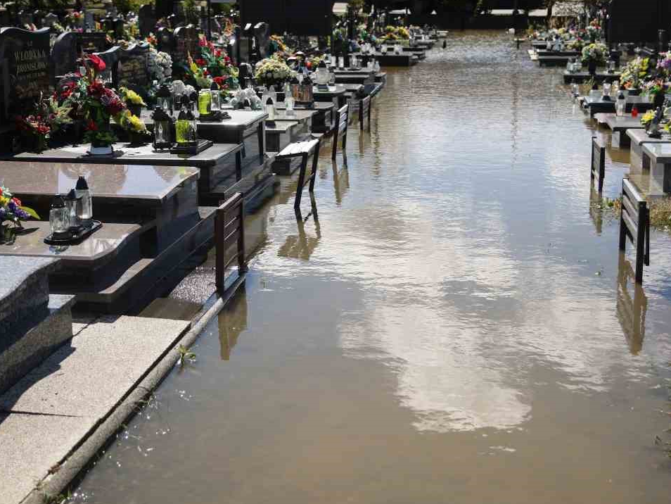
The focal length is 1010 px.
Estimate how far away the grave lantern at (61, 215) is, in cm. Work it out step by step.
Edges: (58, 196), (61, 233)
Physical size ~ 32.0 cm
Size in the image = sqrt((61 - 58)**2 + (233 - 196)**2) = 37 px
Depth = focal length * physical size / size in the image = 1010 * 32.0 / 37 = 873.5 cm
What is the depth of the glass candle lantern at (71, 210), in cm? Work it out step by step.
Edges: (69, 189), (76, 226)
Physical size ~ 32.7 cm
Size in the image = sqrt((76 - 69)**2 + (226 - 189)**2) = 38 px
Depth = focal length * physical size / size in the image = 1010 * 32.7 / 38 = 869.1 cm
